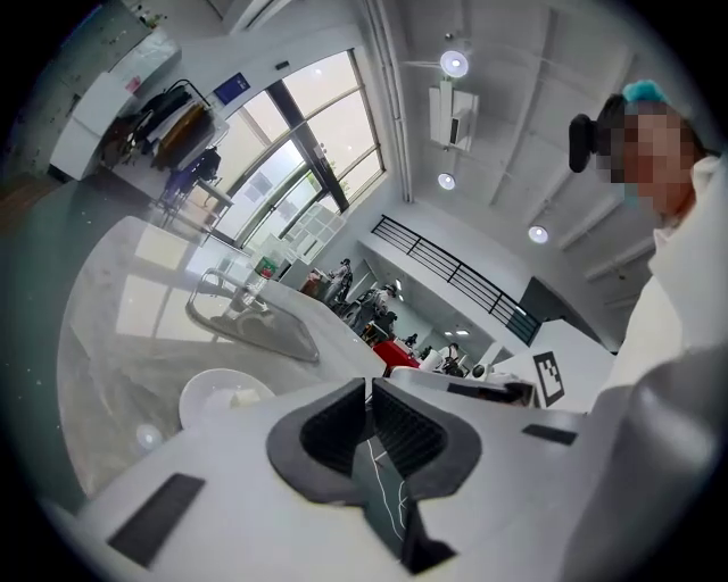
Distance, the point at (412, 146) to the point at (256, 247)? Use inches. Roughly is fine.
The direct distance between the point at (412, 146) and the point at (256, 247) works out to 199 in.
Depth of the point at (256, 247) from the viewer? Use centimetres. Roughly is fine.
The estimated depth of the point at (256, 247) from the camera is 335 cm.
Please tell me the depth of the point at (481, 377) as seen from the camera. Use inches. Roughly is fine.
Relative to the camera, the point at (481, 377) sits at a depth of 7 in.
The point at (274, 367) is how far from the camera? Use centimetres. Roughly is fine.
From where the picture was taken, the point at (274, 367) is about 31 cm away.
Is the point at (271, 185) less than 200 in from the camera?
yes
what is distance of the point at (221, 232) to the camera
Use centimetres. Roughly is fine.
The camera sees the point at (221, 232) at a depth of 259 cm.
